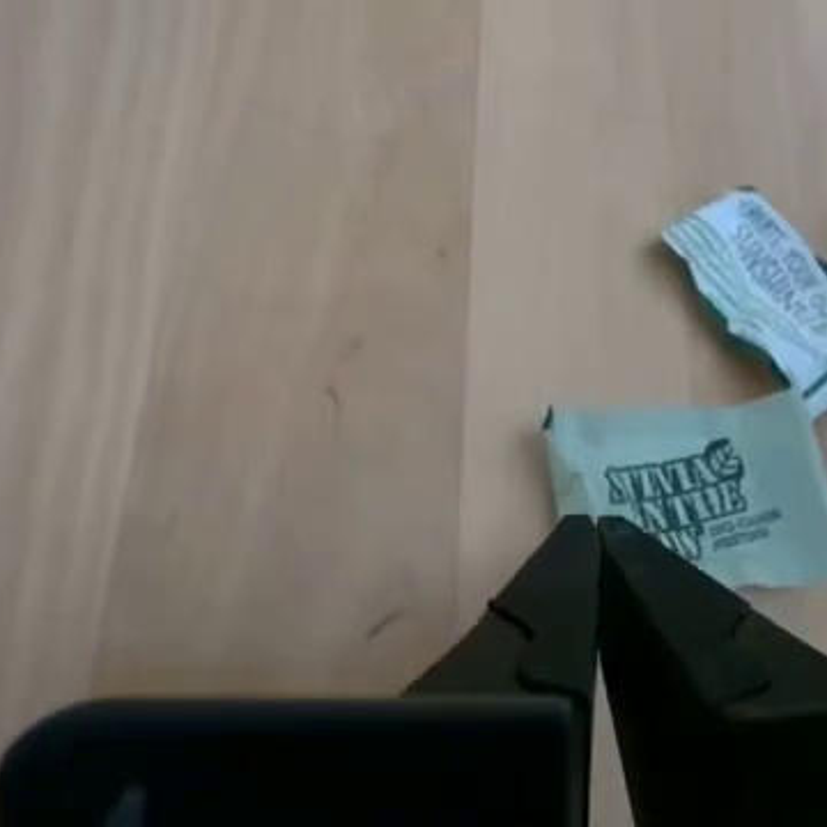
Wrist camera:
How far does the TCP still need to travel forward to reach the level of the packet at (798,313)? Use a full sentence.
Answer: The packet at (798,313) lies ahead of the gripper tips, along the gripper axis, by 5.8 centimeters.
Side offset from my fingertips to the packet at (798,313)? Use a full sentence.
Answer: The arm's lateral step to align the jaws with the packet at (798,313) is 4.9 centimeters right.
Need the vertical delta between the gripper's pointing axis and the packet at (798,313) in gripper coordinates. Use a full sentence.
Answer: To line the gripper up with the packet at (798,313) in its own frame, it must move 2.1 centimeters up.
